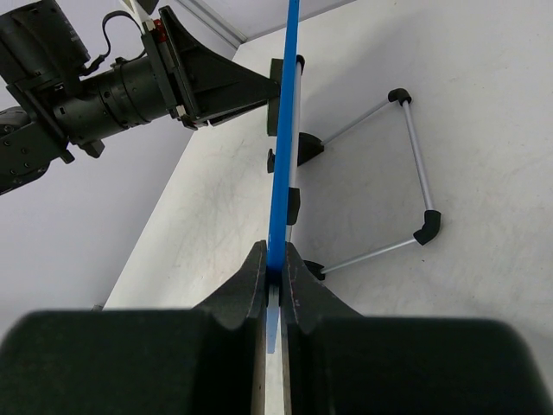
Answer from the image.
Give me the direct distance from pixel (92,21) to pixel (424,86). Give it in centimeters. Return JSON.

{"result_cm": 66}

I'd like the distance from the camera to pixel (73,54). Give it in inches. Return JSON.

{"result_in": 11}

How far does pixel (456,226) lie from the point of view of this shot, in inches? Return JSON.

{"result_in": 9}

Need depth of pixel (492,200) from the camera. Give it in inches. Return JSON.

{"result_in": 9}

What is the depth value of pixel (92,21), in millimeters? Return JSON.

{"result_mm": 650}

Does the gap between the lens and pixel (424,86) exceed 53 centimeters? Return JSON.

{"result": false}

